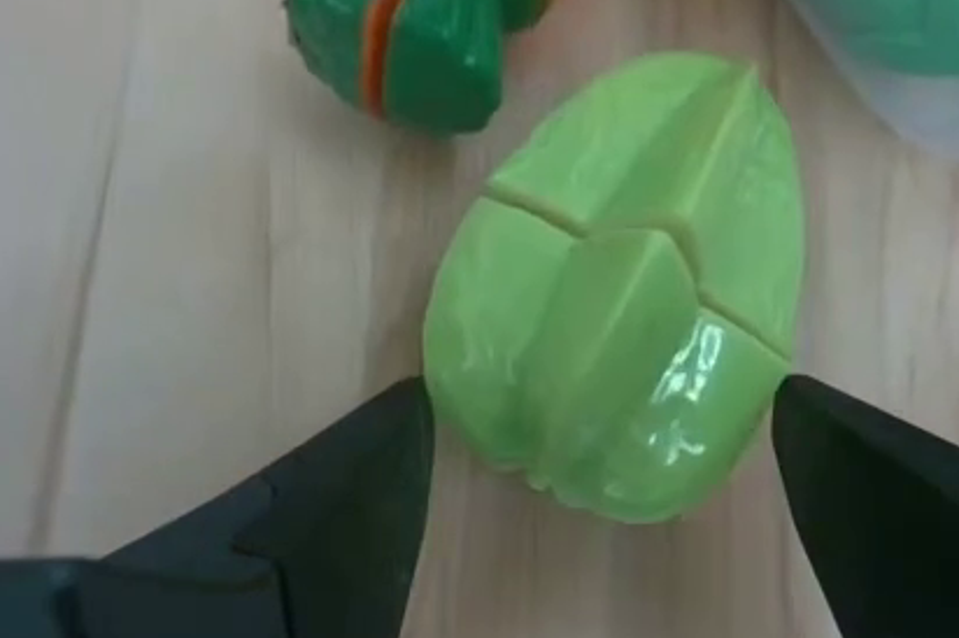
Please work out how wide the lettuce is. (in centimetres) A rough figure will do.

around 5 centimetres

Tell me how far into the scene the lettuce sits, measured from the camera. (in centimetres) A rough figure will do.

around 10 centimetres

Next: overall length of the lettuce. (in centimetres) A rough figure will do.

around 7 centimetres

